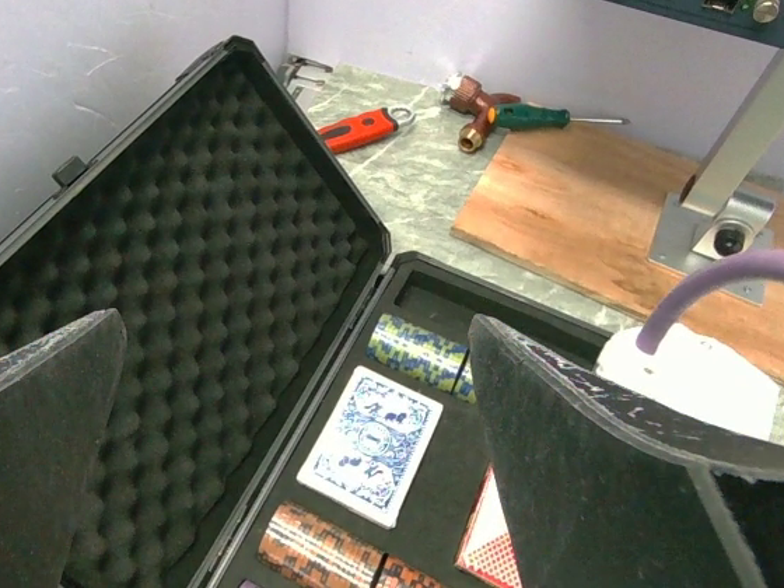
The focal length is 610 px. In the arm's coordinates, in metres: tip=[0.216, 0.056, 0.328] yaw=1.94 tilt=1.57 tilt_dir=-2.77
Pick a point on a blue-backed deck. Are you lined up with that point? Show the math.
Blue-backed deck: at (370, 427)
Spot straight below the gripper: (287, 564)
Gap right in the image ≈ 0.051 m
Gap up in the image ≈ 0.085 m
Image right, in the arm's axes = (cos(yaw), sin(yaw)) = (cos(1.94), sin(1.94)) = (-0.361, 0.933)
Image up, in the arm's axes = (-sin(yaw), cos(yaw)) = (-0.933, -0.361)
Move = gap right × image right + gap up × image up = 0.051 × (-0.361, 0.933) + 0.085 × (-0.933, -0.361) = (-0.098, 0.017) m
New position = tip + move = (0.216, 0.056) + (-0.098, 0.017) = (0.118, 0.073) m
Length of the move = √((-0.098)² + 0.017²) = 0.099 m
Lined up (within 0.02 m)? 0.099 ≥ 0.02, so no
